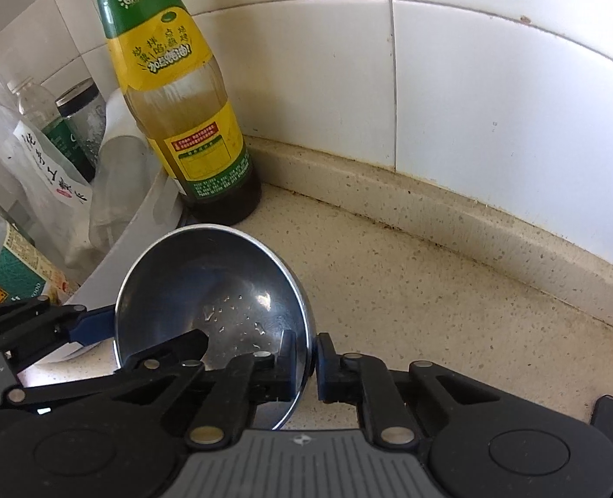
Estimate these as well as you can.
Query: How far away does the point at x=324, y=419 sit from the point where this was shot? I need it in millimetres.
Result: 167 millimetres
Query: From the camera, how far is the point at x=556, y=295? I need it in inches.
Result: 7.0 inches
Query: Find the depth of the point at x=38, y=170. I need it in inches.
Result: 7.2 inches
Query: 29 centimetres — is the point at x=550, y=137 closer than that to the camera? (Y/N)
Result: Y
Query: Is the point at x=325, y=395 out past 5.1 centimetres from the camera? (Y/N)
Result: Y
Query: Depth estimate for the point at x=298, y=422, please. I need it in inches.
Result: 6.6 inches
